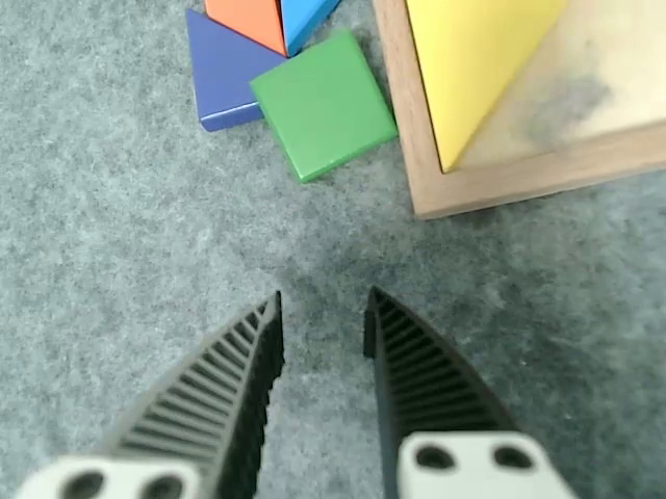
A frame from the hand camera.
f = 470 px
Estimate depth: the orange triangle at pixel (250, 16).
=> 16.2 centimetres
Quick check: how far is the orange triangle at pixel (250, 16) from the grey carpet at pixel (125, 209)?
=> 8.1 centimetres
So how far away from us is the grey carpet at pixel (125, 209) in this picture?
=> 16.9 centimetres
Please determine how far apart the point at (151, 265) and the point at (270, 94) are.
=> 7.2 centimetres
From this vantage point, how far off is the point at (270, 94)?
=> 14.3 centimetres
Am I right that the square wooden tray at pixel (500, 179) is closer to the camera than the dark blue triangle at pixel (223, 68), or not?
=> yes
